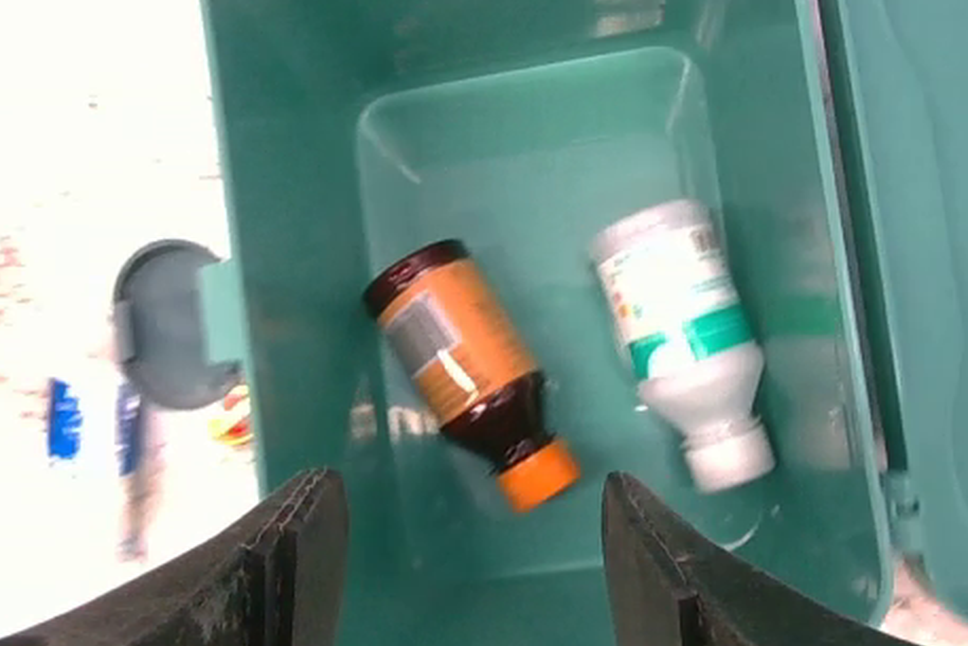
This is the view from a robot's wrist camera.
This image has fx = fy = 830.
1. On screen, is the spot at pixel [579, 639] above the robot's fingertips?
No.
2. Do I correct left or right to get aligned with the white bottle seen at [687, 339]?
Horizontally, the white bottle seen at [687, 339] is offset from the gripper to the right.
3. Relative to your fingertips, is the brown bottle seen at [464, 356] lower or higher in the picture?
The brown bottle seen at [464, 356] is higher in the picture.
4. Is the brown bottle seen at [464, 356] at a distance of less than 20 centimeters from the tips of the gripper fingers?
yes
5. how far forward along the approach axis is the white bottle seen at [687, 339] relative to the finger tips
The approach depth from the fingertips to the white bottle seen at [687, 339] is about 111 millimeters.
